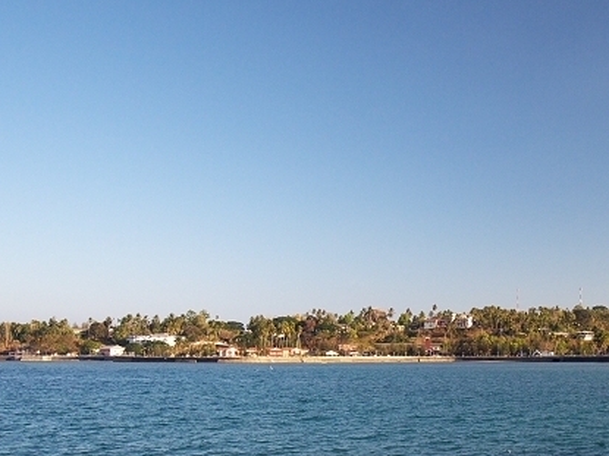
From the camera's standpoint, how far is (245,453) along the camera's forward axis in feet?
118

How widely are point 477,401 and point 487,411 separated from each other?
46.5 feet

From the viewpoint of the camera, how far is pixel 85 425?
51.6 m

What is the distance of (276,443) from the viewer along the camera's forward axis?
39.8 metres

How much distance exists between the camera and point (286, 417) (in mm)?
56524

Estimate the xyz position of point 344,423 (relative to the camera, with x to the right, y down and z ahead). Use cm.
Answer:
(262, 1274, 5029)

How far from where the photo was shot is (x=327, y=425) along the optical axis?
4860 cm

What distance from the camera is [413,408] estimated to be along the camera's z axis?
209 ft

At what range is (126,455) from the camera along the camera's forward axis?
3618 cm

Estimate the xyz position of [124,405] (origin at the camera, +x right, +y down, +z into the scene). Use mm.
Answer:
(-16115, 16207, 73136)

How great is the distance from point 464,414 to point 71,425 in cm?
2708

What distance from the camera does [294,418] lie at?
5509 cm

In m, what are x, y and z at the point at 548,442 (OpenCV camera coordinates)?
(12.36, 10.93, 37.86)

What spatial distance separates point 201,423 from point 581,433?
2503 cm

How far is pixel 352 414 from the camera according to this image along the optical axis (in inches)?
2277
